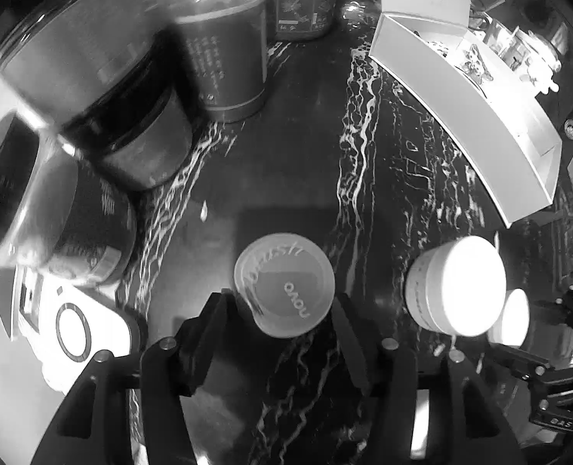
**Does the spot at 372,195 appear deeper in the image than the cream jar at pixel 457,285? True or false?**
True.

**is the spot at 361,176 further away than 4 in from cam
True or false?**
True.

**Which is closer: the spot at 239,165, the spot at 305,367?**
The spot at 305,367.

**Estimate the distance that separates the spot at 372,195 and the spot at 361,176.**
Around 0.6 in.

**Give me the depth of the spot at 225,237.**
Around 5.5 in.

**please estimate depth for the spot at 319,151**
Around 6.2 in.

